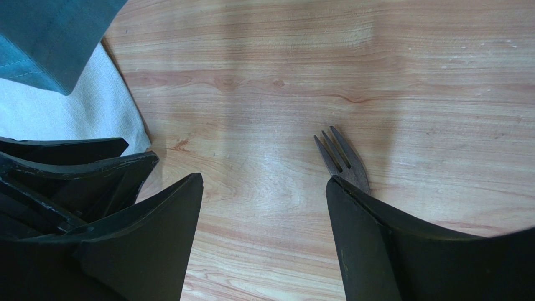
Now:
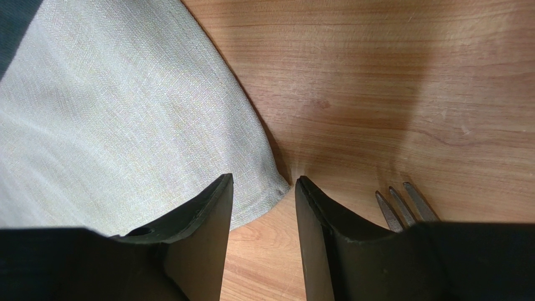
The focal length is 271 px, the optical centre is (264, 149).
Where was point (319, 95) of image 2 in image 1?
[278, 78]
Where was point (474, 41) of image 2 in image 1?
[357, 42]
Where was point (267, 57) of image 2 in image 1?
[245, 56]
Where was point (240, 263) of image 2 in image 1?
[219, 222]
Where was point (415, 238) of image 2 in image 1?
on the gripper
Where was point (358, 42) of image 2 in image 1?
[299, 45]
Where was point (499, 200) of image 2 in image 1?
[386, 135]
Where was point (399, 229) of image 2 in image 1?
[332, 164]
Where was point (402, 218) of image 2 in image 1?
[333, 157]
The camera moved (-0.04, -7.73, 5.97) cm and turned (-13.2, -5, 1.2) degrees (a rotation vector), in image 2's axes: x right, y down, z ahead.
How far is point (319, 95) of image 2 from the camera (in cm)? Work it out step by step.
Same point in image 1: (278, 78)
Lens distortion: small
Without the rotation = (278, 78) rotated by (13.2, 5, -1.2) degrees = (302, 4)
Shift in y = 4 - 95 = -91 px
Pixels from centre = 4 - 149 = -145 px
Depth = (focal length * move down - pixels from centre * move ahead) / shift = (271 * (-7.73) - (-145) * 5.97) / (-91) = (-2094.83 - (-865.65)) / (-91) = -1229.18 / (-91) = 13.5 cm
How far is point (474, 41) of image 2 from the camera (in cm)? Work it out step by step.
Same point in image 1: (357, 42)
Lens distortion: small
Without the rotation = (357, 42) rotated by (13.2, 5, -1.2) degrees = (396, -48)
Shift in y = -48 - 41 = -89 px
Pixels from centre = -48 - 149 = -197 px
Depth = (focal length * move down - pixels from centre * move ahead) / shift = (271 * (-7.73) - (-197) * 5.97) / (-89) = (-2094.83 - (-1176.09)) / (-89) = -918.74 / (-89) = 10.3 cm
